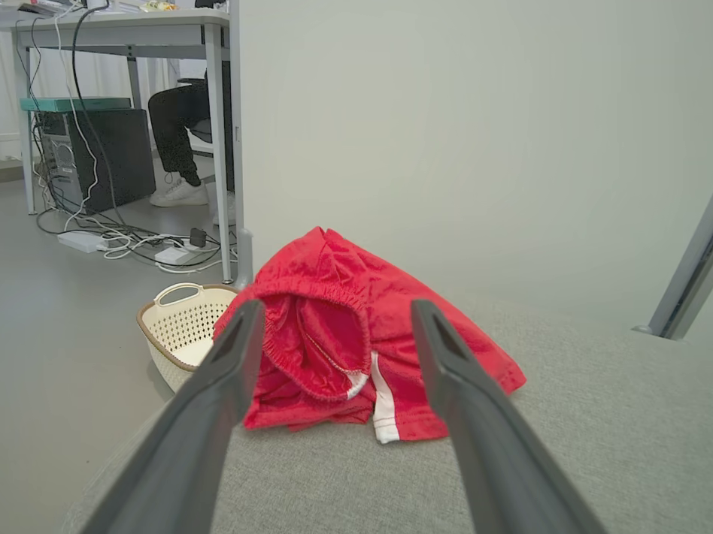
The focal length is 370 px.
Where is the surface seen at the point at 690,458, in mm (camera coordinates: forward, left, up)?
(259, -245, -140)

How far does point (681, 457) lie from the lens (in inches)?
10.27

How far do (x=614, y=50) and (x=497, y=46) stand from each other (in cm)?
18.7

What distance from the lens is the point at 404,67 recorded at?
74.1 cm

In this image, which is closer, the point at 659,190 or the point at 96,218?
the point at 659,190

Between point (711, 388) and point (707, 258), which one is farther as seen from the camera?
point (707, 258)

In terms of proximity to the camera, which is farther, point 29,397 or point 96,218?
point 96,218

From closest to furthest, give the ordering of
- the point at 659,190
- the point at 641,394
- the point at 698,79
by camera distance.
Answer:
the point at 641,394 → the point at 698,79 → the point at 659,190

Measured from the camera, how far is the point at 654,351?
1.332ft

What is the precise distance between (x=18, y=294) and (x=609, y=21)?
5.393ft

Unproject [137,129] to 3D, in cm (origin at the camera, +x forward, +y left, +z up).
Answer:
(195.3, 117.7, 74.0)

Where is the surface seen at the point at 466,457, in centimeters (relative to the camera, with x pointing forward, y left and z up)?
(6.8, -2.1, -3.6)

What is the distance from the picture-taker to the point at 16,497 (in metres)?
0.544

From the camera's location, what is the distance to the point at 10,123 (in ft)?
7.246

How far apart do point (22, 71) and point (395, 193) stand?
1573mm

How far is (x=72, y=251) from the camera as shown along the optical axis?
4.627 ft

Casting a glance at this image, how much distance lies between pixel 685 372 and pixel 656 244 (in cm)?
41.5

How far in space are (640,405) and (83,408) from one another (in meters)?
0.947

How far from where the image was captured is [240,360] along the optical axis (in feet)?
0.270

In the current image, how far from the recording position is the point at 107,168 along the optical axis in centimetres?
175.6

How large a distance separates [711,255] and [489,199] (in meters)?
0.398

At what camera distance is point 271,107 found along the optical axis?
868 mm

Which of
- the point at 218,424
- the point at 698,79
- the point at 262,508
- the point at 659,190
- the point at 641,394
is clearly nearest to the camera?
the point at 218,424
